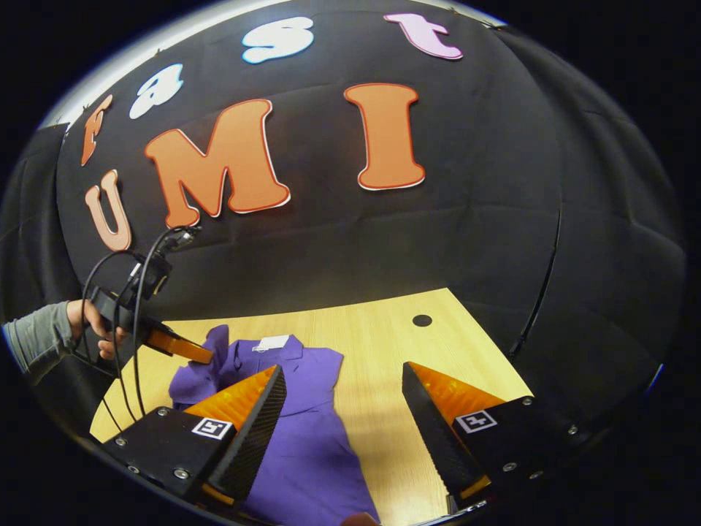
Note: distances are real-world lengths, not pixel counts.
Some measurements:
The Euclidean distance from the spot at pixel column 404, row 272 to the spot at pixel column 434, row 364 measures 31.5 cm.
The Euclidean distance from the spot at pixel column 484, row 276 to the spot at pixel column 506, row 199 measures 29.0 cm.
The Euclidean distance from the spot at pixel column 315, row 406 to the spot at pixel column 185, row 329 measures 59.4 cm.
In this image, the depth of the spot at pixel column 185, row 329 is roughly 64.8 cm.
The estimated depth of the spot at pixel column 348, row 397 from the camera is 38.7 cm.
From the camera's viewpoint, the closer of the spot at pixel column 315, row 406 and the spot at pixel column 506, row 199 is the spot at pixel column 315, row 406.
Relative to the camera, the spot at pixel column 434, row 364 sits at a depth of 44.5 cm.
